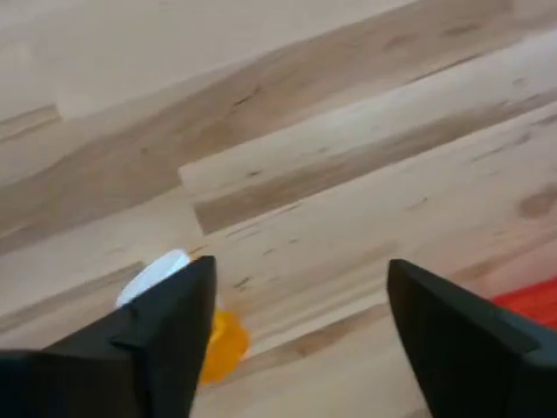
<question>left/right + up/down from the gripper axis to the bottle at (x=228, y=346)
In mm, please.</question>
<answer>left 37 mm, down 96 mm</answer>
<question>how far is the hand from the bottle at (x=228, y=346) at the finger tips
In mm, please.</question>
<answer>roughly 135 mm</answer>
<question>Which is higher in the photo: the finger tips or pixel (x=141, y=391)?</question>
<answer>the finger tips</answer>
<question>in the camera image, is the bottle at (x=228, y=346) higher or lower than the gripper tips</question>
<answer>lower</answer>
